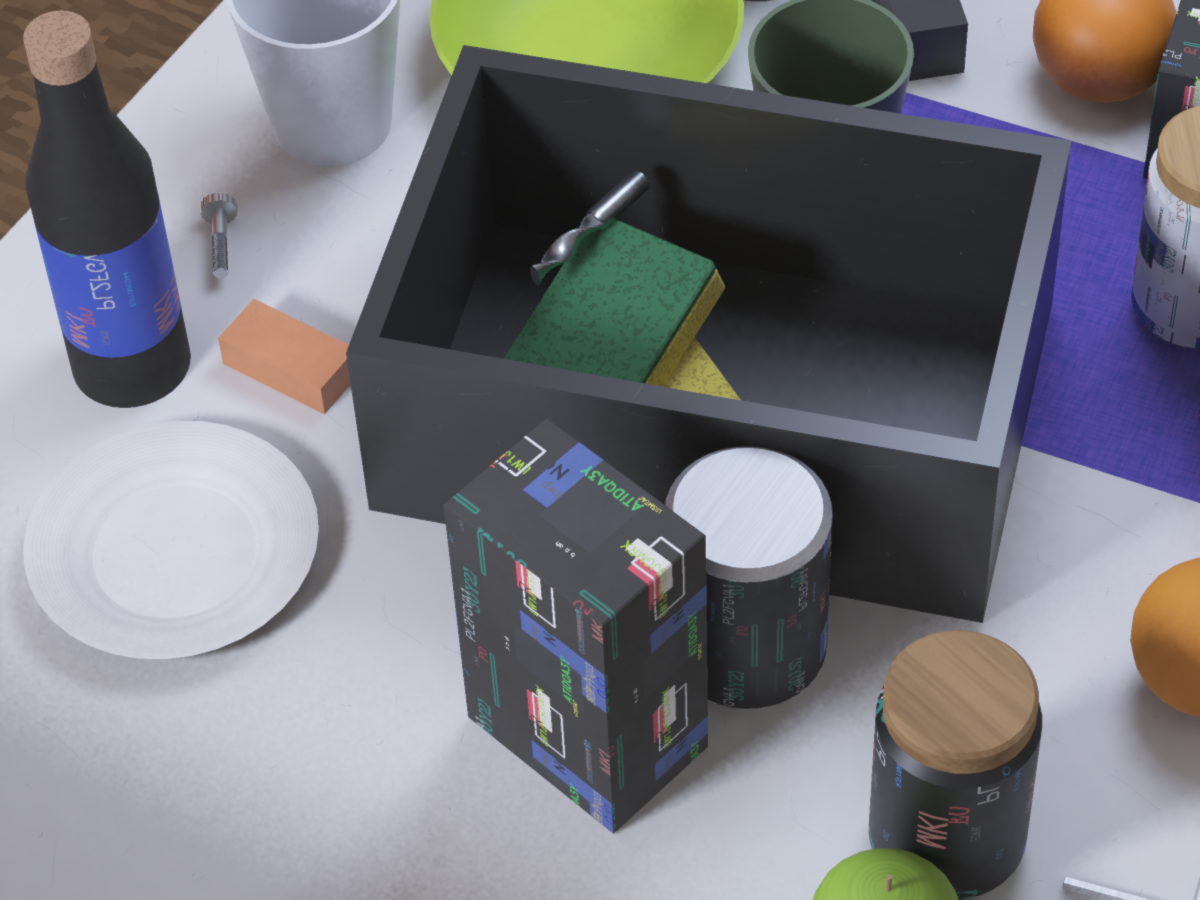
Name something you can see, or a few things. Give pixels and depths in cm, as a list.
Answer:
- jar (957,757): 136.1 cm
- box (581,623): 136.2 cm

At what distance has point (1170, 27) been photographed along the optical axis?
170.6cm

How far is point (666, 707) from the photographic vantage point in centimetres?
144.4

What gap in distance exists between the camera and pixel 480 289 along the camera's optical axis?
5.493ft

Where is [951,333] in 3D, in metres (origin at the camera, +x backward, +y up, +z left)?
(-1.647, 0.058, -0.176)

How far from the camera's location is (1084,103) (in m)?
1.744

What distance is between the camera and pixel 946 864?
4.668 feet

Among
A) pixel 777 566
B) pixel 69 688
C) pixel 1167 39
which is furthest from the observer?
pixel 1167 39

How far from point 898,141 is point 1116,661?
26.8 centimetres

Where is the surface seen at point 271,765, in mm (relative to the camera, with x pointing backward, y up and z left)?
(-1507, -144, 150)

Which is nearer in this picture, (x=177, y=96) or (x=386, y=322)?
(x=386, y=322)

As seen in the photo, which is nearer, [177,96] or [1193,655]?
[1193,655]

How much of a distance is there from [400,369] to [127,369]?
0.182 meters

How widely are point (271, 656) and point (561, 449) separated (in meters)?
0.218

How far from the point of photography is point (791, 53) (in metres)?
1.666

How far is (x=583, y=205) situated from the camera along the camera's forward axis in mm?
1671

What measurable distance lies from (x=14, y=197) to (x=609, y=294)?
1370 mm

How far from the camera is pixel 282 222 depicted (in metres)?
1.711
